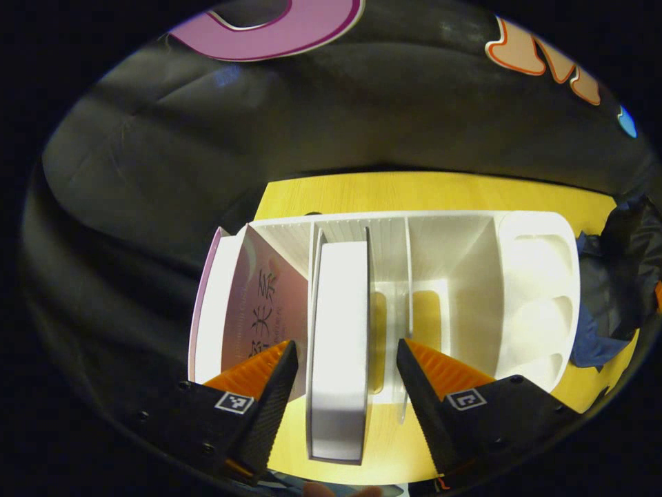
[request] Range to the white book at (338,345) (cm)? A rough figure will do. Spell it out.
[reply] twelve centimetres
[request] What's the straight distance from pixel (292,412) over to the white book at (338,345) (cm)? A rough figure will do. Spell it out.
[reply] thirty-three centimetres
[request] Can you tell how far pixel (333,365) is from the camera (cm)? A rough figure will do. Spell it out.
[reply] twelve centimetres
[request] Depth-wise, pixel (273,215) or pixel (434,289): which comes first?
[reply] pixel (434,289)
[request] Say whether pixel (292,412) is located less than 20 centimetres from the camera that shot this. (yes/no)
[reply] no
